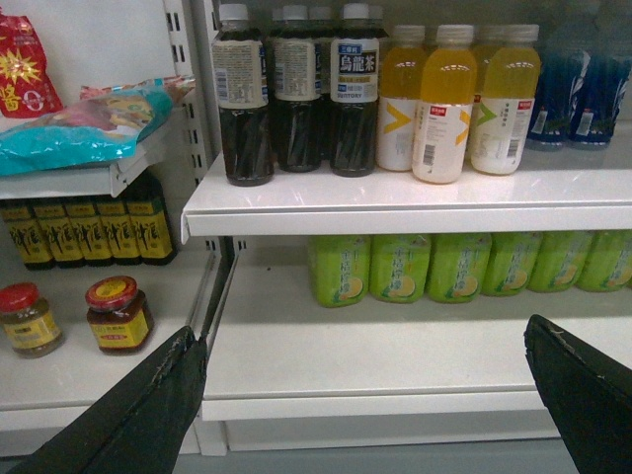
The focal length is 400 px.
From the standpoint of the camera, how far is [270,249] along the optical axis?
0.923m

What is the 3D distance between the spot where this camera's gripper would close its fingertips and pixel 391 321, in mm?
627

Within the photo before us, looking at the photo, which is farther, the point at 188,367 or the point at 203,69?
the point at 203,69

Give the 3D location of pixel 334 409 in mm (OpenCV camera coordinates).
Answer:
(17, 242, 582)

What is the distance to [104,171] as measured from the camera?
44.5cm

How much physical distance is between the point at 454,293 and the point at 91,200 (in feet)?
2.357

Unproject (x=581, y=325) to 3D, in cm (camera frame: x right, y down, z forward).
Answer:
(45.4, 14.3, 69.2)

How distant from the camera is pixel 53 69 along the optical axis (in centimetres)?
71.7

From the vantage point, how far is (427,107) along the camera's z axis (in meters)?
0.504

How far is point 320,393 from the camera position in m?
0.585

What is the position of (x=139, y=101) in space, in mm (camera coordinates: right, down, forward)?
(-259, -204, 562)

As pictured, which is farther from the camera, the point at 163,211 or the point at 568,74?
the point at 163,211

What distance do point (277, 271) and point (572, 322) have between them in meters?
0.565

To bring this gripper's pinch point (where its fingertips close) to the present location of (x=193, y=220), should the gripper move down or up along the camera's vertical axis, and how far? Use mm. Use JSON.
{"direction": "up", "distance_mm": 52}

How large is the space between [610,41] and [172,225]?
872mm

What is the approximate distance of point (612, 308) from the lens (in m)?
0.728

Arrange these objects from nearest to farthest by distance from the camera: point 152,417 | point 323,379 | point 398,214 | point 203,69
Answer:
point 152,417 < point 398,214 < point 323,379 < point 203,69

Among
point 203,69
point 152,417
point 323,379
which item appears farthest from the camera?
point 203,69

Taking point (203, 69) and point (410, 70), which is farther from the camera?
point (203, 69)

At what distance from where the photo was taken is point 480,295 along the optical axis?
0.760 meters

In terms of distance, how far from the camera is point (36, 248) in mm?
818

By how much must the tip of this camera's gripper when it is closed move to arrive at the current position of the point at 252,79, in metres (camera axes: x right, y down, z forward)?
(-0.094, -0.224, 0.384)

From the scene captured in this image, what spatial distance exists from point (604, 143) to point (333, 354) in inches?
23.13

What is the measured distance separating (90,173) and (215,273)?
0.431 metres

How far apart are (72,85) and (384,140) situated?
591mm

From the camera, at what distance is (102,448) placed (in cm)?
6.3

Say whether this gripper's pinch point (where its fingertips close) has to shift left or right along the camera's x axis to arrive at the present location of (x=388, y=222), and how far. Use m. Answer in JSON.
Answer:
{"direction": "right", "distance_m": 0.073}
